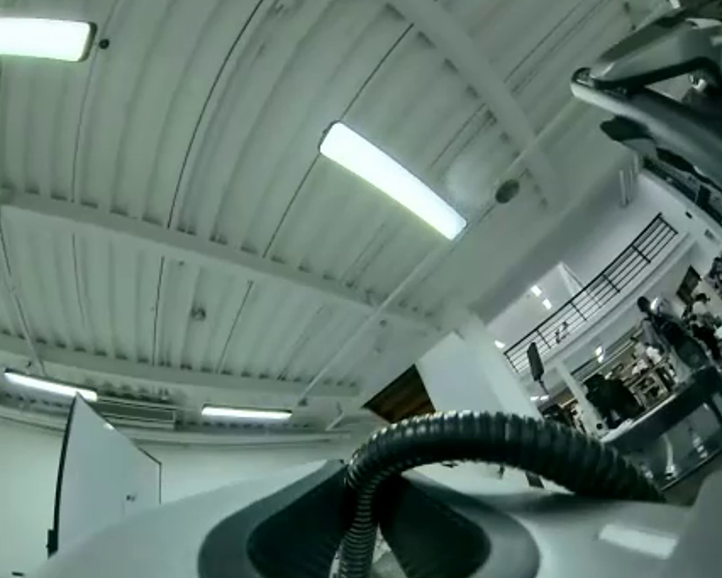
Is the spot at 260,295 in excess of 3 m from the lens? No
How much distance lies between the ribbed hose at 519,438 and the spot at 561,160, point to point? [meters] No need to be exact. 2.9 m
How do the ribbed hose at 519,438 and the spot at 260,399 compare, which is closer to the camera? The ribbed hose at 519,438
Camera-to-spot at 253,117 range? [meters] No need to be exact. 1.3 m
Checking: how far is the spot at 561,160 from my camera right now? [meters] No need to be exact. 2.0 m
